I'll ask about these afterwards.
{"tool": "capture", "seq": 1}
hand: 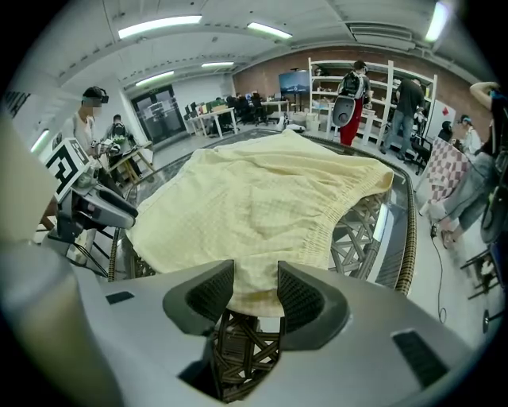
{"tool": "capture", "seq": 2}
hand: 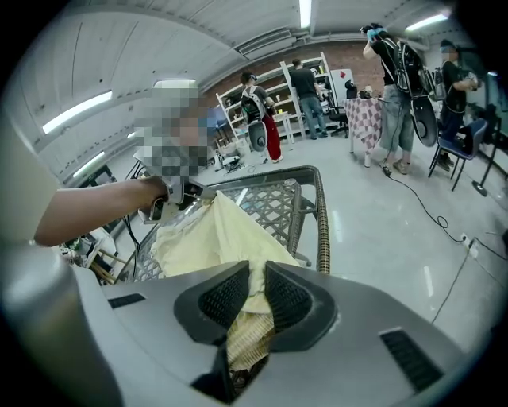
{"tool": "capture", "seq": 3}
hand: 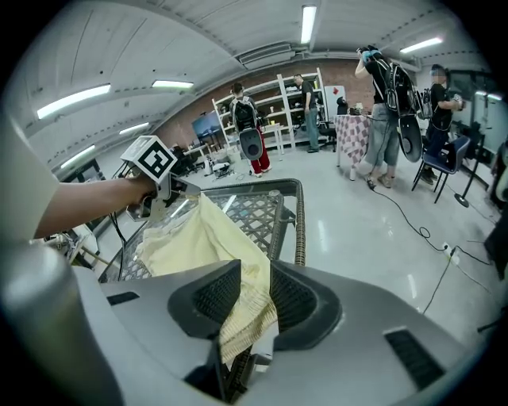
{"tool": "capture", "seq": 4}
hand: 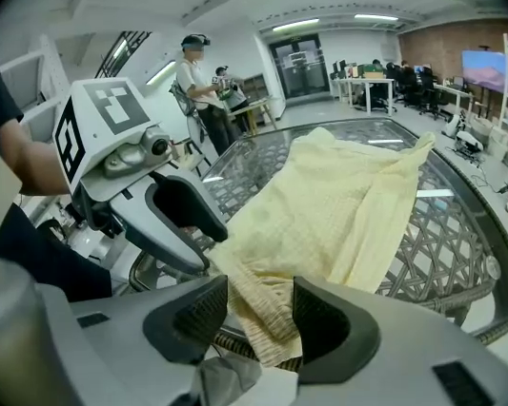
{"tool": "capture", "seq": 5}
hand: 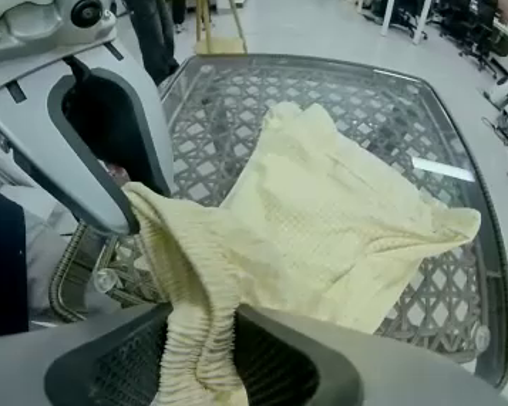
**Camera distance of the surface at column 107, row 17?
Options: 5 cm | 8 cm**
8 cm

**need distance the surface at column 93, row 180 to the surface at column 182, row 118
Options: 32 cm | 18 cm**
32 cm

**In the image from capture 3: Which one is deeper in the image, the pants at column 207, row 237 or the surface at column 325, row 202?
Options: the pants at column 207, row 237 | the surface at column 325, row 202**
the surface at column 325, row 202

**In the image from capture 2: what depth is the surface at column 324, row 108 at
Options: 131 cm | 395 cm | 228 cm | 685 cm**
228 cm

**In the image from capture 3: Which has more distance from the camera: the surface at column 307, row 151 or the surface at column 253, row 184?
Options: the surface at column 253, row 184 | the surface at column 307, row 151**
the surface at column 307, row 151

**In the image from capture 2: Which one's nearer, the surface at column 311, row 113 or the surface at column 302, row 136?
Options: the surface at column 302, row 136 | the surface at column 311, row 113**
the surface at column 311, row 113

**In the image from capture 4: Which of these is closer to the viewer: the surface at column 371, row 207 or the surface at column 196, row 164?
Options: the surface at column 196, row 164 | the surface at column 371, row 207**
the surface at column 371, row 207

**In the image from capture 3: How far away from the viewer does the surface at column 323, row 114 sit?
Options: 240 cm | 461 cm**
240 cm

